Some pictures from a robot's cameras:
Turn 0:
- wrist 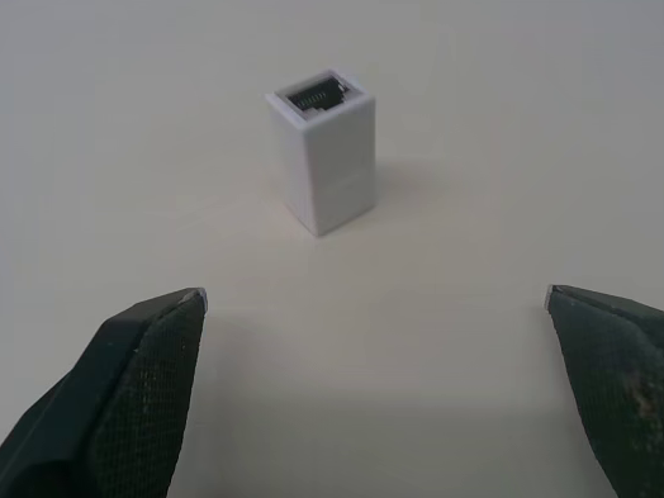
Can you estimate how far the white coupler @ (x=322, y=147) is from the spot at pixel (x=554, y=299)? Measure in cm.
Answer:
Approximately 5.7cm.
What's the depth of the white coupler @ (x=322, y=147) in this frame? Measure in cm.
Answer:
I'd estimate 11.0cm.
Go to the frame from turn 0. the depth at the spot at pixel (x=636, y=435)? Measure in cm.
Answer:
The spot at pixel (x=636, y=435) sits about 6.9cm away.
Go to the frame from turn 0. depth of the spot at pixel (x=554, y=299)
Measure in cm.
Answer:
Estimated at 9.7cm.
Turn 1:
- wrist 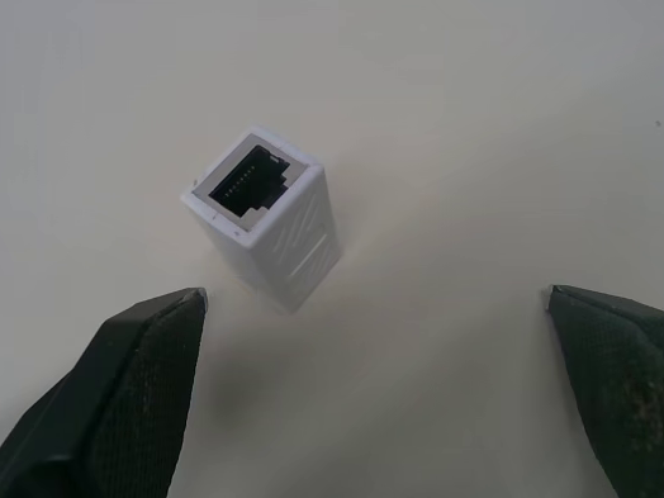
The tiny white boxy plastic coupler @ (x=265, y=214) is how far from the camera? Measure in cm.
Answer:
I'd estimate 8.4cm.
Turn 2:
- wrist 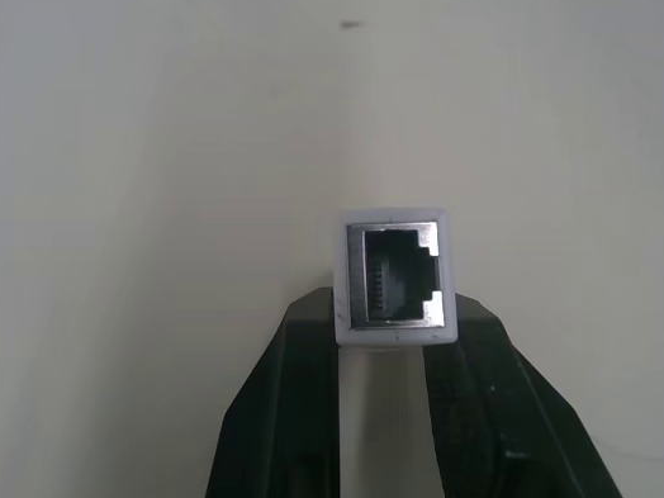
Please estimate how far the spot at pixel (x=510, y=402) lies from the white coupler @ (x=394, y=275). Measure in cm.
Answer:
Looks like 2.4cm.
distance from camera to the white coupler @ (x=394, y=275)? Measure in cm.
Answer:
The white coupler @ (x=394, y=275) sits about 7.4cm away.
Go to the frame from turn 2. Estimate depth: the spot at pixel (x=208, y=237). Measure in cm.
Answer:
About 11.3cm.
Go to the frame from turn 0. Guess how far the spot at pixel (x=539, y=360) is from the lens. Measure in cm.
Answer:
About 10.4cm from the camera.
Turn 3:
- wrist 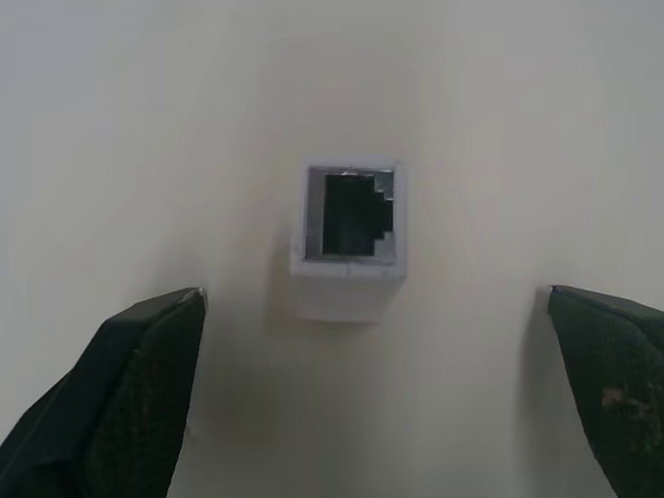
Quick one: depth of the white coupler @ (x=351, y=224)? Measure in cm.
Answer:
Close to 8.3cm.
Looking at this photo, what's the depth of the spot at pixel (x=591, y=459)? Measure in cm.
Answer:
Roughly 9.4cm from the viewpoint.
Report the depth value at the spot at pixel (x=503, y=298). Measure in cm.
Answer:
Maybe 10.4cm.
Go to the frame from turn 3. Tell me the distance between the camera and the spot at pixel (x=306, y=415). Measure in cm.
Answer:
About 9.7cm from the camera.
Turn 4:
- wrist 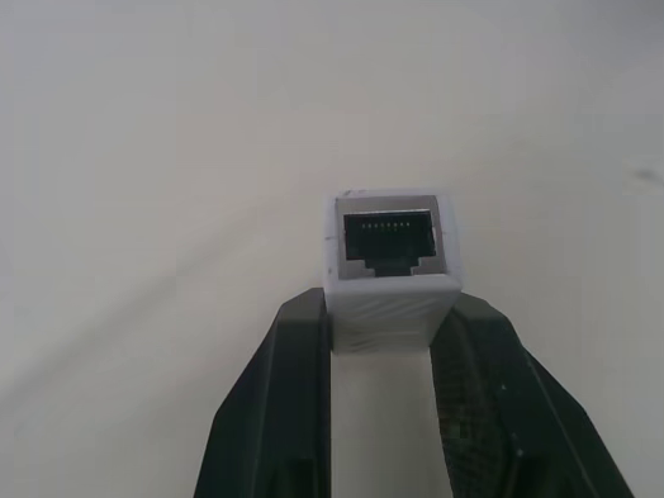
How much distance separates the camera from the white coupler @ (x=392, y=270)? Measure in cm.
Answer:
About 8.1cm.
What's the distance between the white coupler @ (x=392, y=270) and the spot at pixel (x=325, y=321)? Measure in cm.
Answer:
My estimate is 1.4cm.
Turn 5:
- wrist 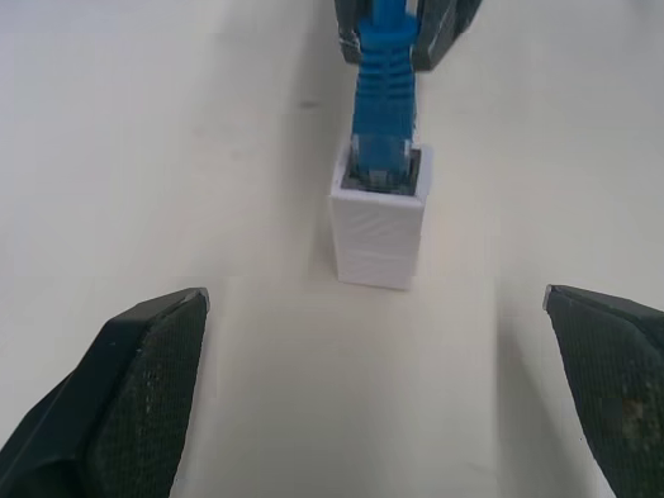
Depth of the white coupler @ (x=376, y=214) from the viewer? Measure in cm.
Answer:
The camera is 10.2cm from the white coupler @ (x=376, y=214).
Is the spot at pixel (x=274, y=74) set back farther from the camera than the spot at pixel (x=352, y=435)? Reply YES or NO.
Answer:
YES
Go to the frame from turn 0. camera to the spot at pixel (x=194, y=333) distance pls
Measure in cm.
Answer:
That's 9.1cm.
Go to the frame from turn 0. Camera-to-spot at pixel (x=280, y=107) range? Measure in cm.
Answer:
The spot at pixel (x=280, y=107) sits about 10.9cm away.
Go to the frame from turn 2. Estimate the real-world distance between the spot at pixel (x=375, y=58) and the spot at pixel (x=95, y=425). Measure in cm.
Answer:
Straight line: 11.0cm.
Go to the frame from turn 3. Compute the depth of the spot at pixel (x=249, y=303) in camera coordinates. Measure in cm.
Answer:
The camera is 10.5cm from the spot at pixel (x=249, y=303).
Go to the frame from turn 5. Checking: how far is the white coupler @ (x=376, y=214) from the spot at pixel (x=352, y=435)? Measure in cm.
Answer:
Just about 4.9cm.
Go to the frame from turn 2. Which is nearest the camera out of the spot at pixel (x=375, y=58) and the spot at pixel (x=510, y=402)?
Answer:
The spot at pixel (x=510, y=402) is closer.
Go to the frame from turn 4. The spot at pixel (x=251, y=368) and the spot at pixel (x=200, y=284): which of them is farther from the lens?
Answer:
The spot at pixel (x=200, y=284) is farther.
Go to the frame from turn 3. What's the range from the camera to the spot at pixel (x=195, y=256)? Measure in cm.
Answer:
Looks like 10.8cm.
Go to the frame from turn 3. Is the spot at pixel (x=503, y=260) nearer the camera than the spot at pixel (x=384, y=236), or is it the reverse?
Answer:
The spot at pixel (x=384, y=236) is the nearer one.
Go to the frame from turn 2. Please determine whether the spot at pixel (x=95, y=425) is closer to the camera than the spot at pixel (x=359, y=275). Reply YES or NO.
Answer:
NO
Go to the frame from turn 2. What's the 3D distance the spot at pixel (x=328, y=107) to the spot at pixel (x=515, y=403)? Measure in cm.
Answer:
That's roughly 8.8cm.
